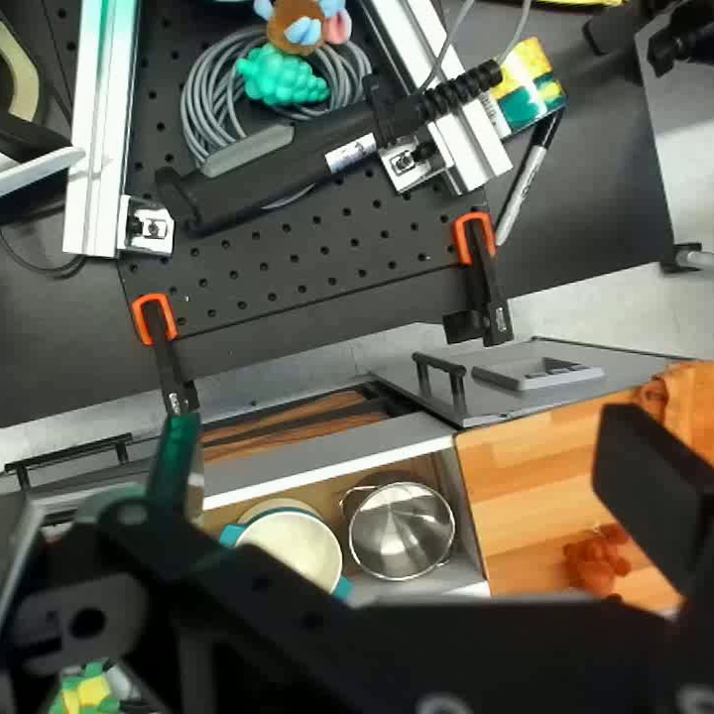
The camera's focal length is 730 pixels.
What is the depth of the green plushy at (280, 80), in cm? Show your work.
Real span ≈ 7.4 cm
Edge pixels: (237, 61), (325, 100)
Apparent span = √((325 - 237)² + (100 - 61)²) = 96 px
Distance from the camera = focal length × real span / apparent span = 730 × 7.4 / 96 = 56.3 cm
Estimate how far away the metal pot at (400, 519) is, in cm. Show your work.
Real span ≈ 12.5 cm
Edge pixels: (388, 472), (411, 578)
Apparent span = √((411 - 388)² + (578 - 472)²) = 108 px
Distance from the camera = focal length × real span / apparent span = 730 × 12.5 / 108 = 84.5 cm
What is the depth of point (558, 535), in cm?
78.6
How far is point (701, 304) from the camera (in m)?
1.416
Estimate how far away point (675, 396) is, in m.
0.752
